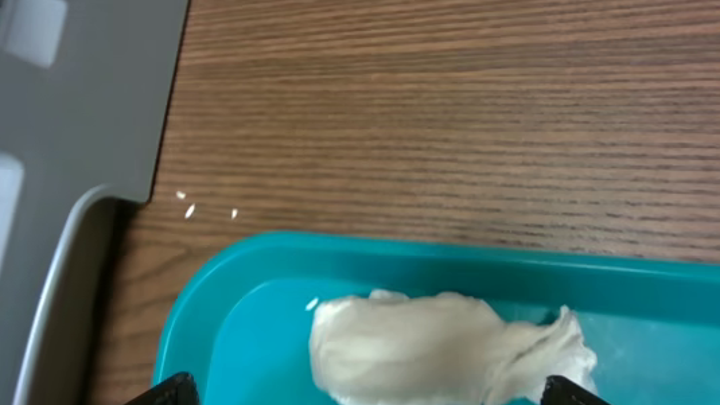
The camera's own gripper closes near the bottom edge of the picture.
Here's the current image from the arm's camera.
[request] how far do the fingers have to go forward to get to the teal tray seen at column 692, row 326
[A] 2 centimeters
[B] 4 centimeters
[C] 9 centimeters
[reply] B
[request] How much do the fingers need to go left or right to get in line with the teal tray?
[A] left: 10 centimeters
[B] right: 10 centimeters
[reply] B
